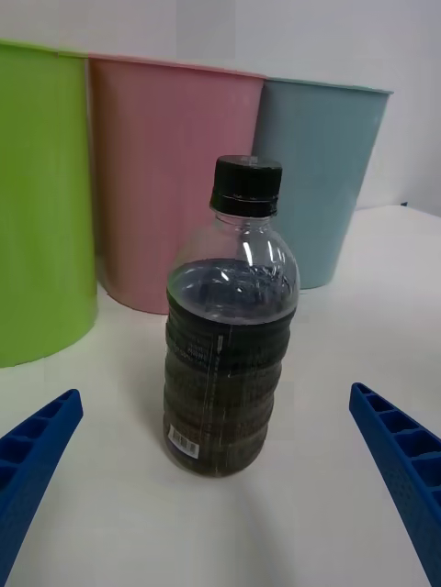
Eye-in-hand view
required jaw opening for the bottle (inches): 2.5
